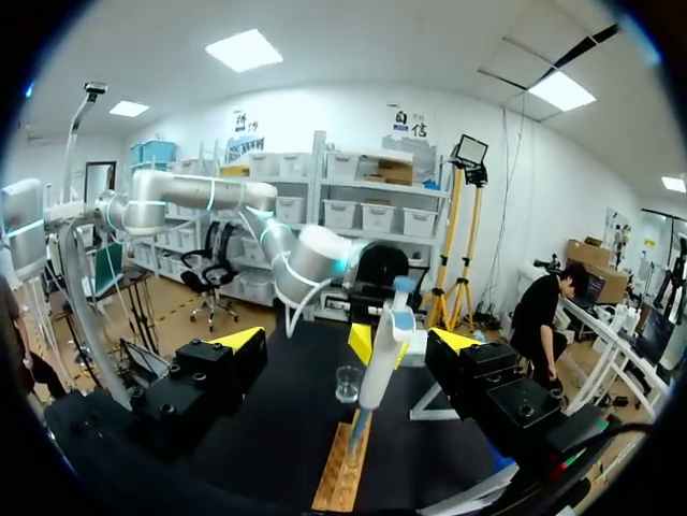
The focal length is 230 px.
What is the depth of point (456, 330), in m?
2.149
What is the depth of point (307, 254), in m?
0.425
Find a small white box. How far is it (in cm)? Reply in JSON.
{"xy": [339, 212], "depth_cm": 190.6}
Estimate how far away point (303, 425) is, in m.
0.402
